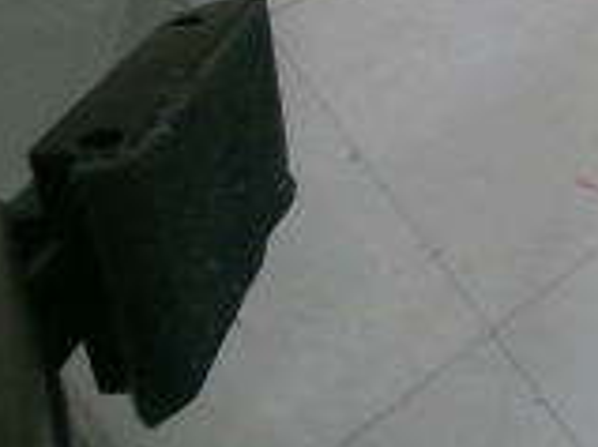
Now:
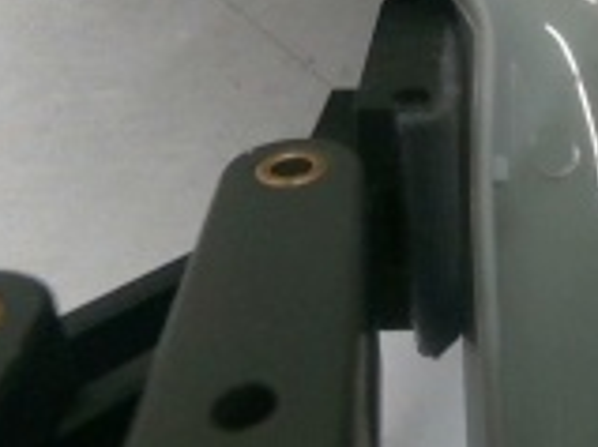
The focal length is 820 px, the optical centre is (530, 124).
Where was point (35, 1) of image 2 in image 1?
hidden
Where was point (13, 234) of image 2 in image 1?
hidden
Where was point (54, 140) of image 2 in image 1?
hidden
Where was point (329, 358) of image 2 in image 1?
on the gripper
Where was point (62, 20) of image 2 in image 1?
hidden
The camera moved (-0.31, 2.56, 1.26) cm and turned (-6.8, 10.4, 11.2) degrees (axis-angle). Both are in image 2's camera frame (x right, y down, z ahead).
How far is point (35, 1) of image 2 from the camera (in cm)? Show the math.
In image 1: hidden, so can't triangulate
Estimated depth ≈ 15.3 cm
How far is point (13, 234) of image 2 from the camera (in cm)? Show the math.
In image 1: hidden, so can't triangulate
Estimated depth ≈ 13.7 cm
